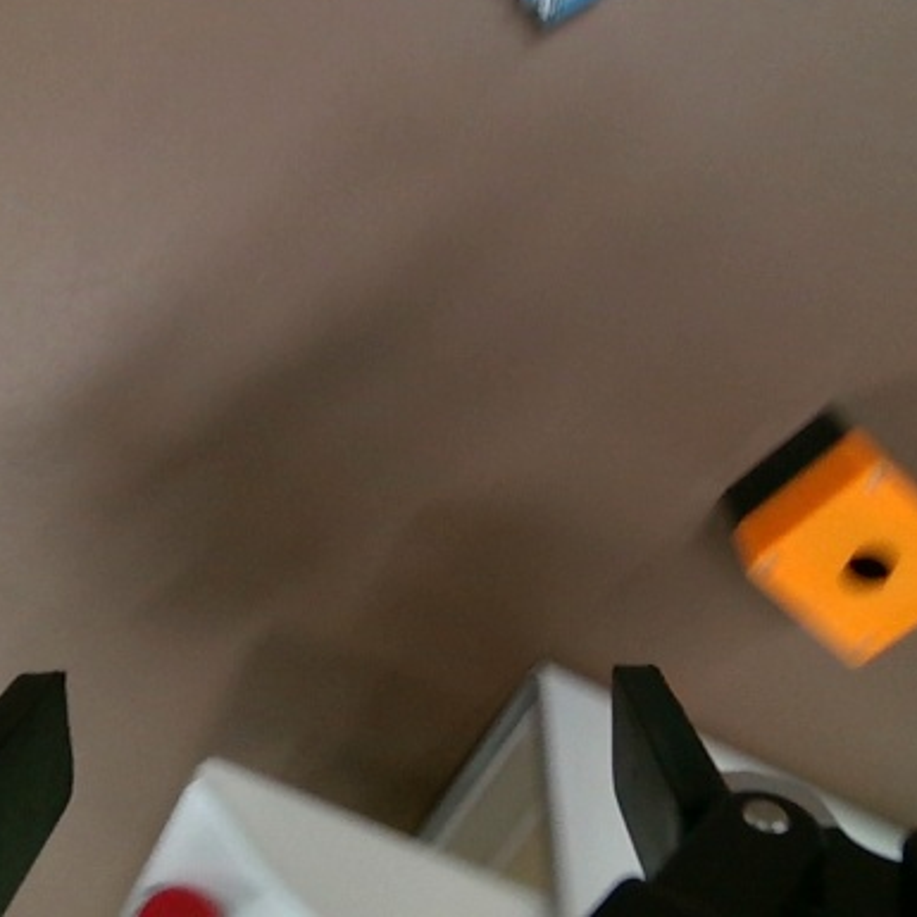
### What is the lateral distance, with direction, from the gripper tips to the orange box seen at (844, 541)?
Probably 21.0 centimetres to the right.

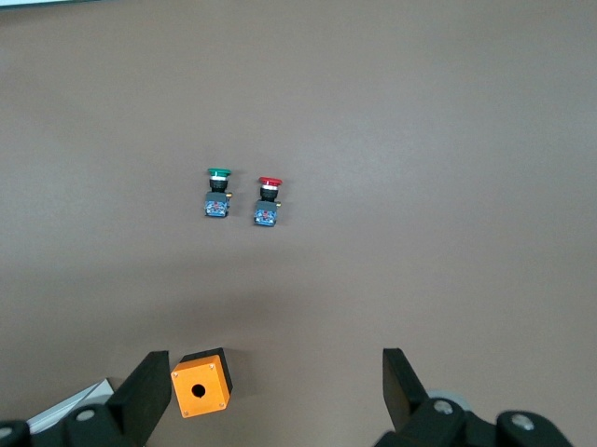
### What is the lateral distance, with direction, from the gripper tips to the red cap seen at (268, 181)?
Probably 3.7 centimetres to the left.

